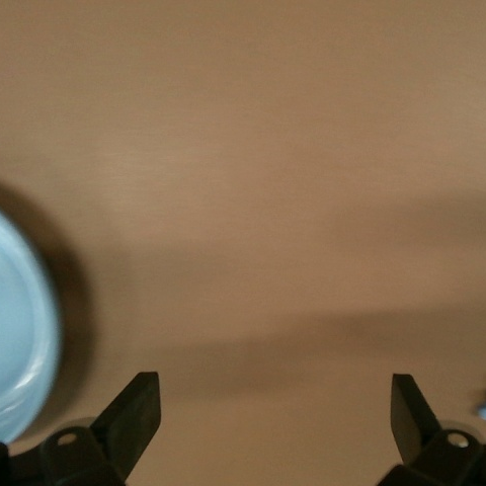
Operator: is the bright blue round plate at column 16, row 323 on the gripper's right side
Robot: no
